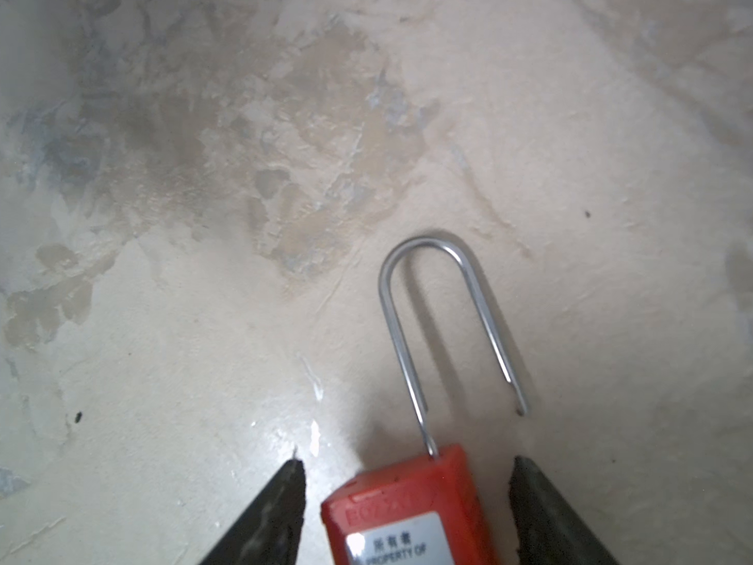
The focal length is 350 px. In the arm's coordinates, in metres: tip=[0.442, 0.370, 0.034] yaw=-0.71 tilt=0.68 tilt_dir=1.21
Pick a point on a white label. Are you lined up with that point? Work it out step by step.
White label: at (401, 553)
Spot straight below the gripper: (404, 484)
Offset right in the image ≈ 0.000 m
Offset up in the image ≈ -0.015 m
Image right, in the arm's axes = (cos(yaw), sin(yaw)) = (cos(-0.71), sin(-0.71)) = (0.758, -0.652)
Image up, in the arm's axes = (-sin(yaw), cos(yaw)) = (0.652, 0.758)
Move = offset right * image right + offset up * image up = 0.000 * (0.758, -0.652) + (-0.015) * (0.652, 0.758) = (-0.010, -0.011) m
New position = tip + move = (0.442, 0.370) + (-0.010, -0.011) = (0.432, 0.359) m
Length of the move = sqrt((-0.010)^2 + (-0.011)^2) = 0.015 m
Lined up (within 0.02 m)? 0.015 < 0.02, so yes
